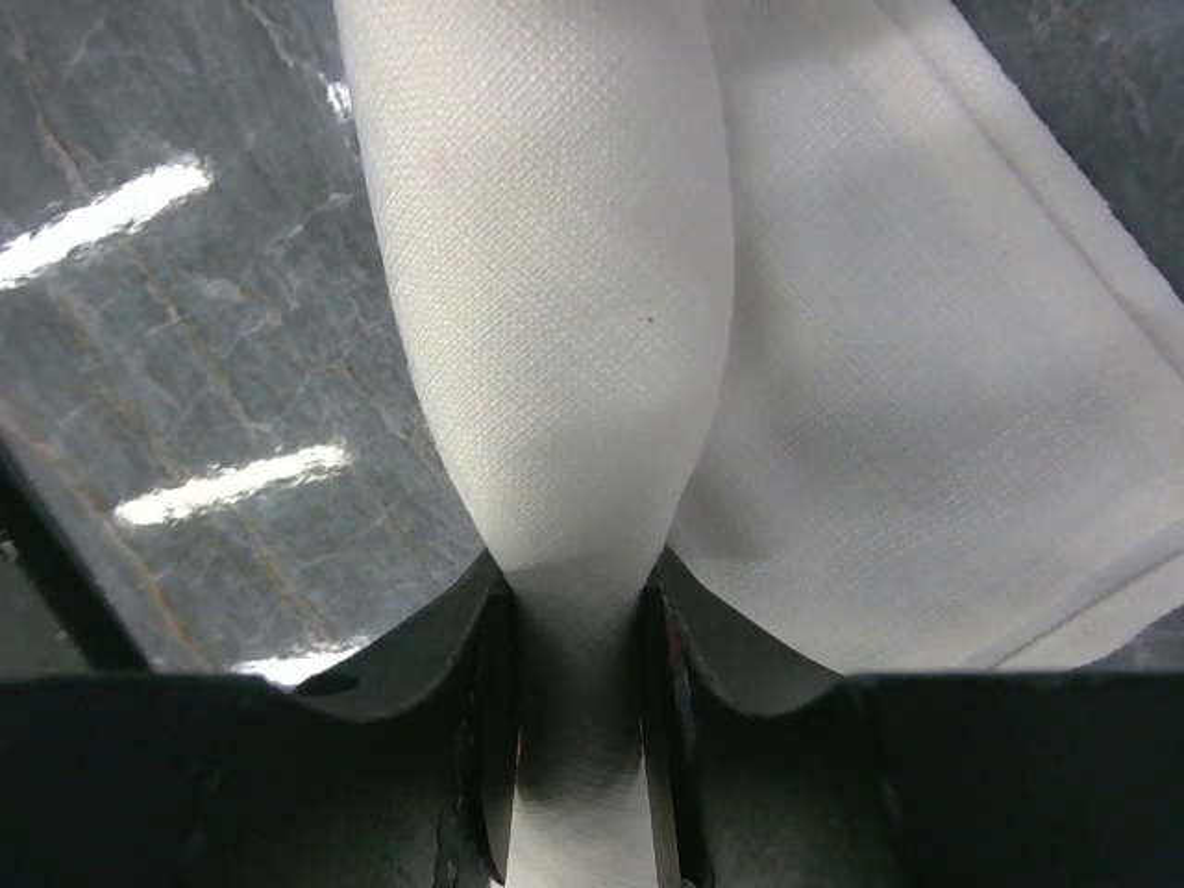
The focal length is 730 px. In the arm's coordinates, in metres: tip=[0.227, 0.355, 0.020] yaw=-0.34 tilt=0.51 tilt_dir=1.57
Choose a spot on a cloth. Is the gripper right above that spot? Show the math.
Cloth: at (642, 202)
Spot straight below the gripper: (579, 546)
Error right in the image ≈ 0.015 m
Error up in the image ≈ 0.069 m
Image right, in the arm's axes = (cos(yaw), sin(yaw)) = (cos(-0.34), sin(-0.34)) = (0.943, -0.333)
Image up, in the arm's axes = (-sin(yaw), cos(yaw)) = (0.333, 0.943)
Move = error right × image right + error up × image up = 0.015 × (0.943, -0.333) + 0.069 × (0.333, 0.943) = (0.037, 0.060) m
Target = tip + move = (0.227, 0.355) + (0.037, 0.060) = (0.264, 0.415) m
Distance to move = √(0.037² + 0.060²) = 0.070 m
Lined up (within 0.02 m)? 0.070 ≥ 0.02, so no
